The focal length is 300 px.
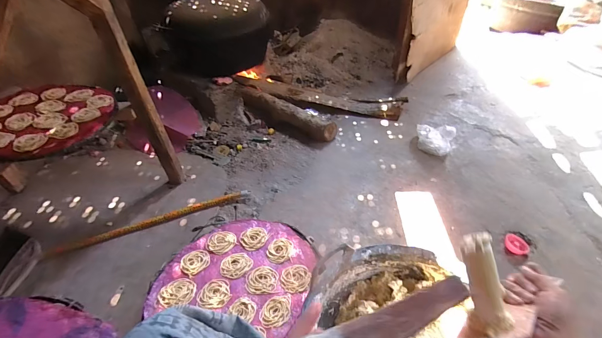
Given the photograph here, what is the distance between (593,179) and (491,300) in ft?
3.50

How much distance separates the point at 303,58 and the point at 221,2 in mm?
560

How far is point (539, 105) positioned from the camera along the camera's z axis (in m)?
1.36

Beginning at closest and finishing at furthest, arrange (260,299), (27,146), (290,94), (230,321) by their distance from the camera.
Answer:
(230,321) → (260,299) → (27,146) → (290,94)

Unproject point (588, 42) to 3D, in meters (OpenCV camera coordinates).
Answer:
(1.518, -0.666, 1.587)

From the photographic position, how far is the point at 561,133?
121.4 cm

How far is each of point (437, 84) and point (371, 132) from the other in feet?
1.81

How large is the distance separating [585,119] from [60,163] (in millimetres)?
2224

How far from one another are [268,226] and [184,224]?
0.34m

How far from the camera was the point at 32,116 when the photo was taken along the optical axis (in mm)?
867

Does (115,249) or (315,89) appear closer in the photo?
(115,249)

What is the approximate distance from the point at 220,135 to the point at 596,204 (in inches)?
55.17

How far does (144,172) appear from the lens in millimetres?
1226

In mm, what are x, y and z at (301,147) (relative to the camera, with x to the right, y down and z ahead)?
(1, -91, 1286)

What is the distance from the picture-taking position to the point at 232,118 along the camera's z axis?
1443mm

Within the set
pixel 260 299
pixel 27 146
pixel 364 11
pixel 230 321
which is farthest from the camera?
pixel 364 11

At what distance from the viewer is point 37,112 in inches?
34.56

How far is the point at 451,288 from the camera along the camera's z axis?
0.21 metres

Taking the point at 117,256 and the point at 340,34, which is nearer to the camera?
the point at 117,256

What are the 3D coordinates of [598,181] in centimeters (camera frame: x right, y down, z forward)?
(102.0, 4.3, 103.5)

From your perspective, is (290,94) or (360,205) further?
(290,94)

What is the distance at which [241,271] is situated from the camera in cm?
73.6

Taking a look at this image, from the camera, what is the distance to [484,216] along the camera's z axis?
0.95 metres
